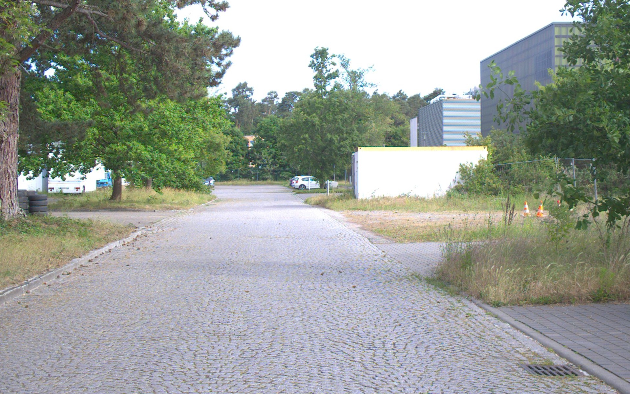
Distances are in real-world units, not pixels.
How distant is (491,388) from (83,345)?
3982 millimetres

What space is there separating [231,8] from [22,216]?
7254mm

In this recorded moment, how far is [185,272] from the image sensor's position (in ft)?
59.0

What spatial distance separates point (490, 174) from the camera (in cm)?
5247

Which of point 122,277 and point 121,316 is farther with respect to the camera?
point 122,277

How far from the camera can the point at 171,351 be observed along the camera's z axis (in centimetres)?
991

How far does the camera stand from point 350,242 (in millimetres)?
25570

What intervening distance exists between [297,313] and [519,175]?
4113cm

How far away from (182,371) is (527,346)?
3.67 metres

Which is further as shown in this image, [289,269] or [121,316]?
[289,269]

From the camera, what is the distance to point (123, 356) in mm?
9623

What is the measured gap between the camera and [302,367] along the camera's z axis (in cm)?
913

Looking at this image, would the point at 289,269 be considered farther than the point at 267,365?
Yes

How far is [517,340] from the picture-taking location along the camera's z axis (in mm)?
11255

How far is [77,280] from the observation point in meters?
17.5

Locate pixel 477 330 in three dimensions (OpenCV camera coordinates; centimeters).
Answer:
(171, 142, 1165)

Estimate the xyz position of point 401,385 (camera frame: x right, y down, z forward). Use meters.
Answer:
(0.66, 1.43, 8.39)

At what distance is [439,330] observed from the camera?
11.5 m

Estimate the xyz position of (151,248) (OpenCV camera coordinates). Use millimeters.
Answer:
(-3483, 1179, 24197)

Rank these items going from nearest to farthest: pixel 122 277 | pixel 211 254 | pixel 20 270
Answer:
pixel 20 270 → pixel 122 277 → pixel 211 254

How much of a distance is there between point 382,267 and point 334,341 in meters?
8.17

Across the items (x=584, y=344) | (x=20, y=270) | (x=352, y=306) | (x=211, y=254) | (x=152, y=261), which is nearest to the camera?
(x=584, y=344)

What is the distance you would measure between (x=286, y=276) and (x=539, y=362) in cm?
767
